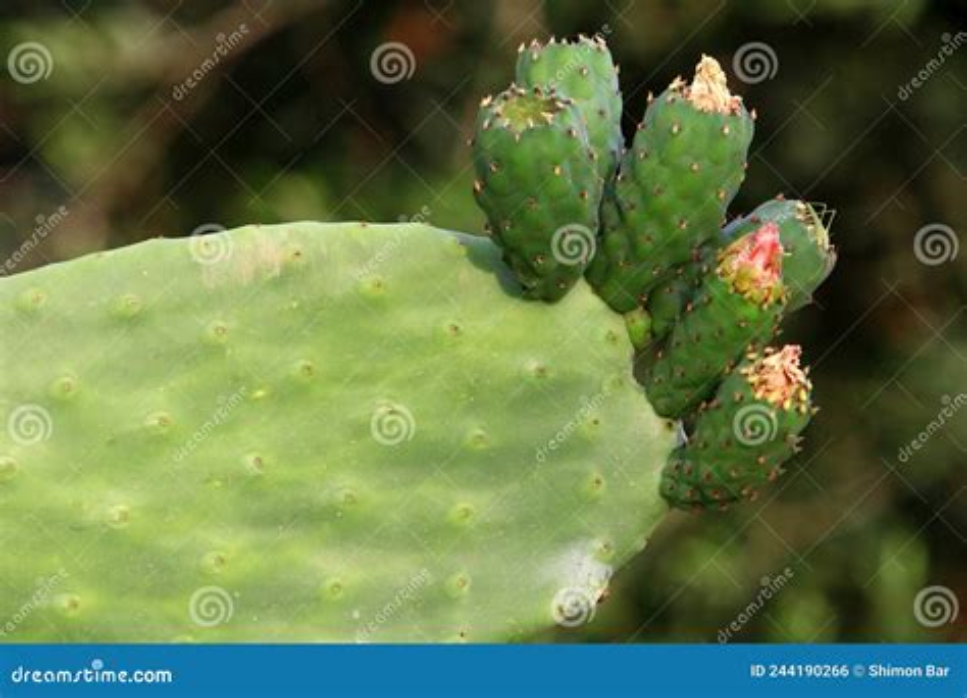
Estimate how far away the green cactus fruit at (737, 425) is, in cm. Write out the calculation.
Edges: (801, 347), (673, 505)
Physical size ≈ 6.5 cm
Apparent size = √((801 - 673)² + (505 - 347)²) = 203 px
Focal length ≈ 2860 px
Depth = focal length × physical size / apparent size = 2860 × 6.5 / 203 = 91.6 cm
